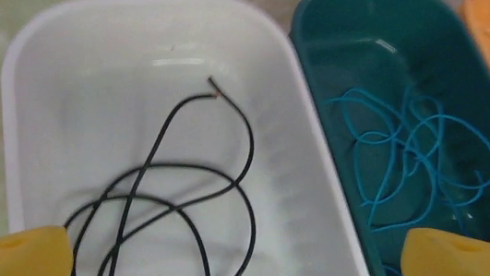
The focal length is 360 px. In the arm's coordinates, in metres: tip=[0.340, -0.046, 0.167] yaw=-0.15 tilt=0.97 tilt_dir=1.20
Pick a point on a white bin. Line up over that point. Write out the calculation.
White bin: pixel (97, 71)
Where the gripper would land: (163, 252)
Error right in the image ≈ -0.056 m
Error up in the image ≈ 0.113 m
Image right, in the arm's axes = (cos(yaw), sin(yaw)) = (cos(-0.15), sin(-0.15)) = (0.989, -0.149)
Image up, in the arm's axes = (-sin(yaw), cos(yaw)) = (0.149, 0.989)
Move = error right × image right + error up × image up = -0.056 × (0.989, -0.149) + 0.113 × (0.149, 0.989) = (-0.039, 0.120) m
Target = tip + move = (0.340, -0.046) + (-0.039, 0.120) = (0.301, 0.074) m
Distance to move = √((-0.039)² + 0.120²) = 0.126 m
Lined up to begin with (within 0.02 m)? 0.126 ≥ 0.02, so no
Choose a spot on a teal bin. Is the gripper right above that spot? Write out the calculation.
Teal bin: pixel (382, 39)
Where the gripper would land: (163, 252)
Error right in the image ≈ 0.181 m
Error up in the image ≈ 0.189 m
Image right, in the arm's axes = (cos(yaw), sin(yaw)) = (cos(-0.15), sin(-0.15)) = (0.989, -0.149)
Image up, in the arm's axes = (-sin(yaw), cos(yaw)) = (0.149, 0.989)
Move = error right × image right + error up × image up = 0.181 × (0.989, -0.149) + 0.189 × (0.149, 0.989) = (0.207, 0.160) m
Target = tip + move = (0.340, -0.046) + (0.207, 0.160) = (0.547, 0.114) m
Distance to move = √(0.207² + 0.160²) = 0.262 m
Lined up (within 0.02 m)? 0.262 ≥ 0.02, so no
